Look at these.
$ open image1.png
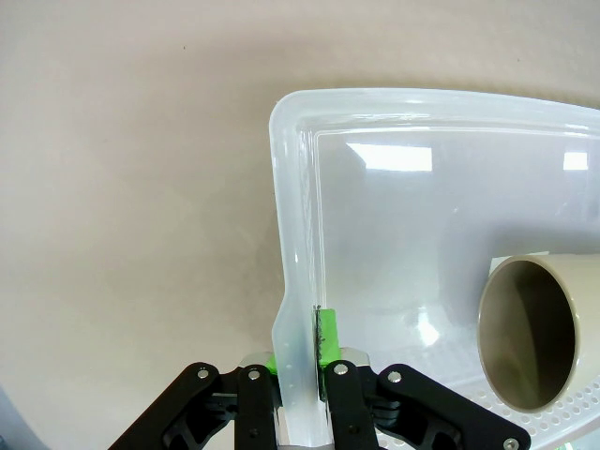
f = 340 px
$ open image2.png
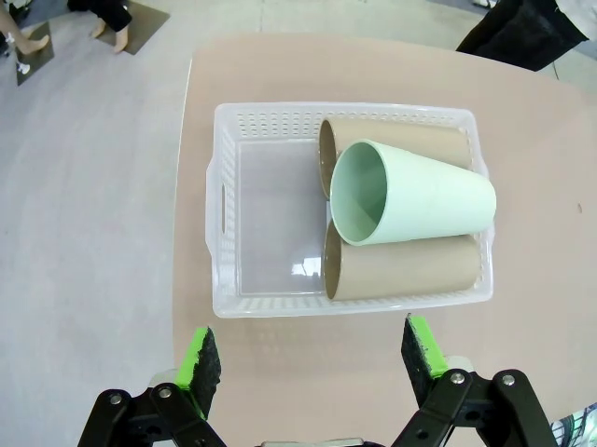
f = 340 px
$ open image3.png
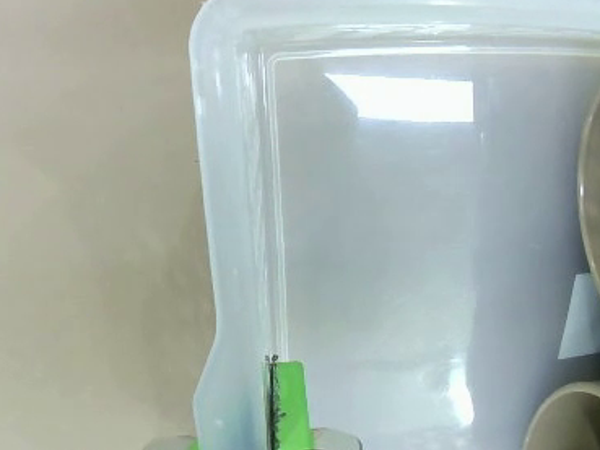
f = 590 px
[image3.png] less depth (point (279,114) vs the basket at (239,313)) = The basket at (239,313)
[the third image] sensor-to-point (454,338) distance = 182 millimeters
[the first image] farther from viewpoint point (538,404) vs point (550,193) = Point (550,193)
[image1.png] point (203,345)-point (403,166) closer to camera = Point (403,166)
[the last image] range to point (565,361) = 190 millimeters
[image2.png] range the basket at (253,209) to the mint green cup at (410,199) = 193 millimeters
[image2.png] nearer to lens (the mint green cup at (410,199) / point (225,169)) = The mint green cup at (410,199)
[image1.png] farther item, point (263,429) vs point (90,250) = Point (90,250)
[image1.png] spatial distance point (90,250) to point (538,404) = 280 millimeters
